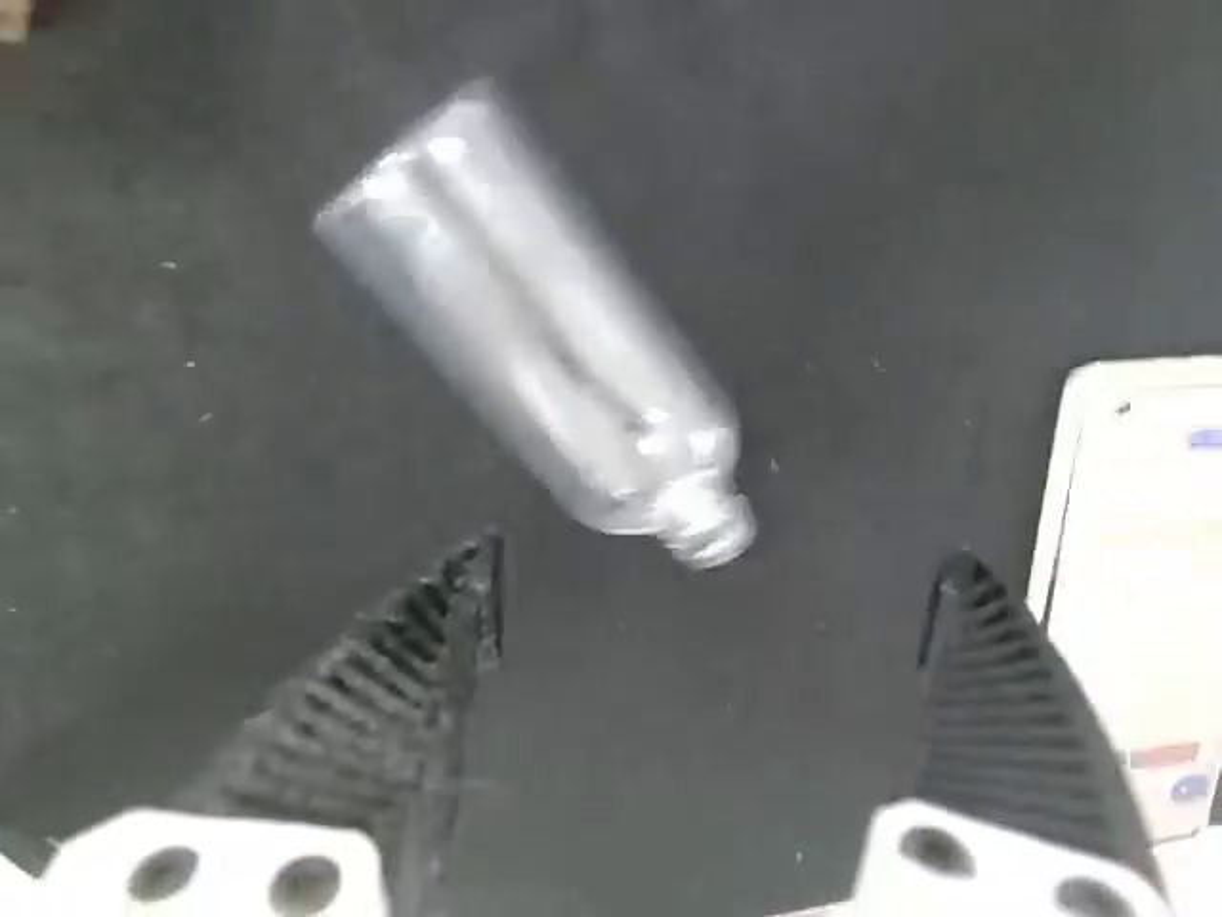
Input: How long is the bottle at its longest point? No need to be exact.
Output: Approx. 126 mm.
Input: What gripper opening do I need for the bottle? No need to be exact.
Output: Approx. 47 mm.
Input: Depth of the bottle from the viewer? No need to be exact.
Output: Approx. 187 mm.
